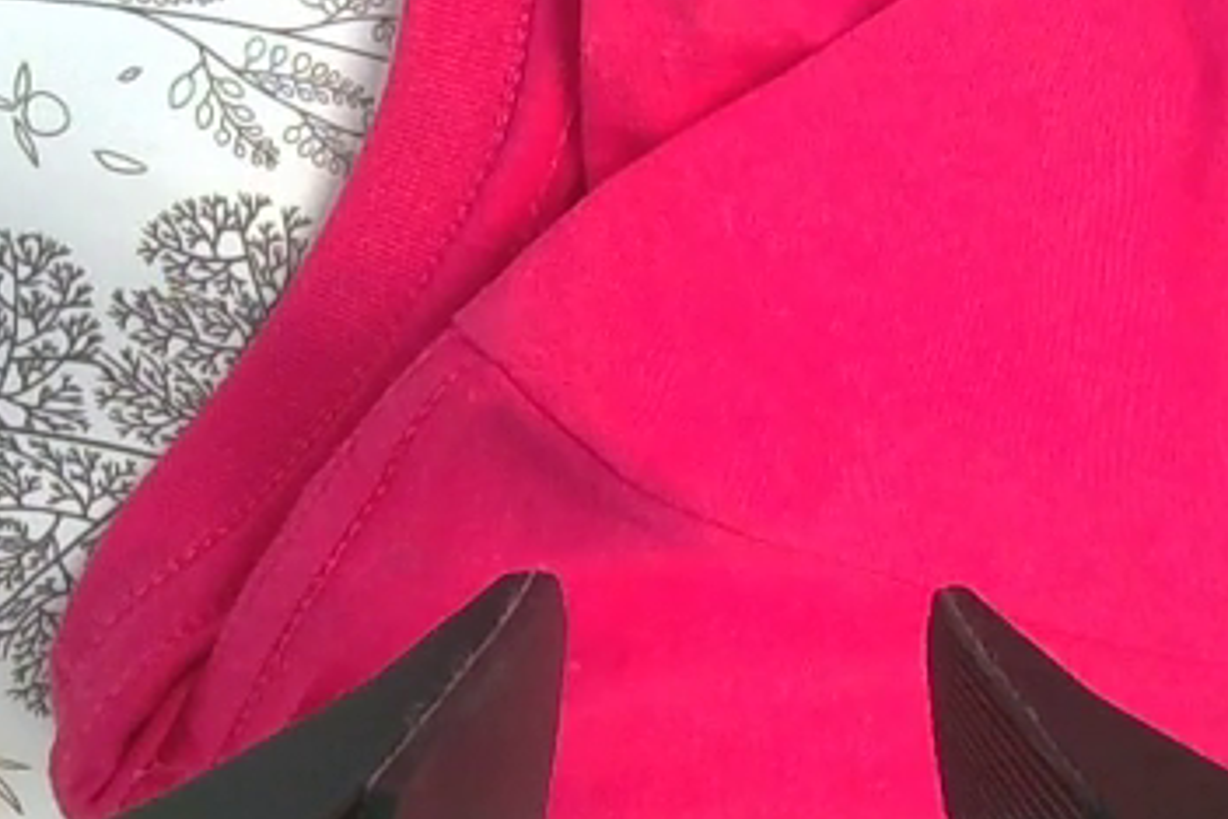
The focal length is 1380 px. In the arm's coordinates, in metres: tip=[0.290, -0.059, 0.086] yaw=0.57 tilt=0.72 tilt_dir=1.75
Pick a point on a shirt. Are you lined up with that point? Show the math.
Shirt: pixel (1128, 295)
Going straight down, the gripper lands at: (628, 500)
Gap right in the picture ≈ 0.082 m
Gap up in the picture ≈ 0.026 m
Picture right, in the arm's axes = (cos(yaw), sin(yaw)) = (cos(0.57), sin(0.57)) = (0.842, 0.540)
Picture up, in the arm's axes = (-sin(yaw), cos(yaw)) = (-0.540, 0.842)
Move = gap right * picture right + gap up * picture up = 0.082 * (0.842, 0.540) + 0.026 * (-0.540, 0.842) = (0.055, 0.066) m
New position = tip + move = (0.290, -0.059) + (0.055, 0.066) = (0.345, 0.007) m
Distance to move = sqrt(0.055^2 + 0.066^2) = 0.086 m
Lined up (within 0.02 m)? 0.086 >= 0.02, so no
